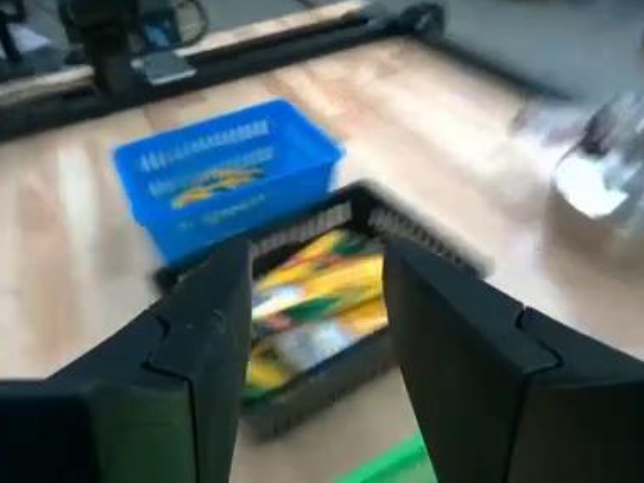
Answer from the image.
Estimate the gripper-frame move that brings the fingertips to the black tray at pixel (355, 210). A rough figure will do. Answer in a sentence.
The fingertips will meet the black tray at pixel (355, 210) after a gripper-frame move of 4 centimetres right, 9 centimetres down and 24 centimetres forward.
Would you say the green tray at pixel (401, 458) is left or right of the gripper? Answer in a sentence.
To center on the green tray at pixel (401, 458), the arm must translate right.
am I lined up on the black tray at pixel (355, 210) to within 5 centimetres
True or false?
false
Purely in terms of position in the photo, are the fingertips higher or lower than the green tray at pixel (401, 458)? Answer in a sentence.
In the photo, the fingertips appear higher than the green tray at pixel (401, 458).
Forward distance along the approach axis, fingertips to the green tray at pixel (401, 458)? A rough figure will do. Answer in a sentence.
The approach depth from the fingertips to the green tray at pixel (401, 458) is about 6 centimetres.
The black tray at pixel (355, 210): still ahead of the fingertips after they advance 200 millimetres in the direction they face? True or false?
true
